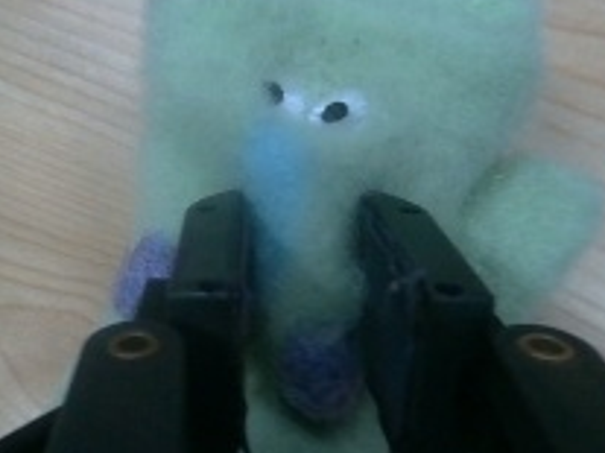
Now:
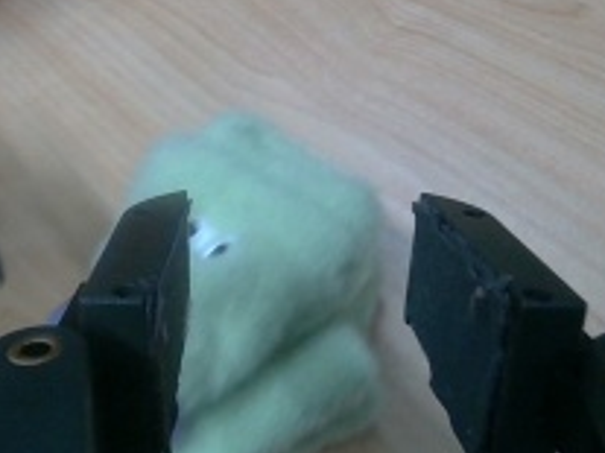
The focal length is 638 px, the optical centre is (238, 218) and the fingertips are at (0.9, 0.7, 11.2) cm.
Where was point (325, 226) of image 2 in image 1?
[490, 39]
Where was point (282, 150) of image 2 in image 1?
out of view
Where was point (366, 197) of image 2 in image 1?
out of view
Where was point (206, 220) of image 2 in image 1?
[296, 78]
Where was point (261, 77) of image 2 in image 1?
out of view
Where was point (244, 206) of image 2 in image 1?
[352, 39]
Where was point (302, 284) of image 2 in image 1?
[483, 135]
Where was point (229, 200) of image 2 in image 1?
[325, 36]
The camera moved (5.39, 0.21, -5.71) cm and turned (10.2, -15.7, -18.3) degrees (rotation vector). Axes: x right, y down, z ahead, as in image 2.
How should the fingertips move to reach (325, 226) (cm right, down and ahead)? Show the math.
In image 1: (490, 39)
Lens distortion: small
With the camera's turn undone = (490, 39) rotated by (-10.2, 15.7, 18.3) degrees = (745, 266)
Parallax in x = 745 - 325 = 420 px
Pixels from centre = 745 - 238 = 507 px
Depth = (focal length · move right - pixels from centre · move ahead) / parallax = (638 · 5.39 - 507 · (-5.71)) / 420 = (3438.82 - (-2894.97)) / 420 = 6333.79 / 420 = 15.1 cm
Right of the camera = (x - centre x) · depth / focal length = (325 - 238) · 15.1 / 638 = 2.1 cm
Down from the camera = (y - centre y) · depth / focal length = (226 - 218) · 15.1 / 638 = 0.2 cm
Offset = (right, down, depth) - fingertips = (2.1, 0.2, 15.1) - (0.9, 0.7, 11.2) = (1.2, -0.5, 3.9) cm
Between the fingers? no
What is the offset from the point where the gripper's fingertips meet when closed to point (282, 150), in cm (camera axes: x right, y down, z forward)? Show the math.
In image 1: out of view, so can't triangulate
Estimated depth ≈ 17.0 cm
Right of the camera = (x - centre x) · depth / focal length = (282 - 238) · 17.0 / 638 = 1.2 cm
Down from the camera = (y - centre y) · depth / focal length = (150 - 218) · 17.0 / 638 = -1.8 cm
Offset = (right, down, depth) - fingertips = (1.2, -1.8, 17.0) - (0.9, 0.7, 11.2) = (0.3, -2.5, 5.8) cm
Between the fingers? no
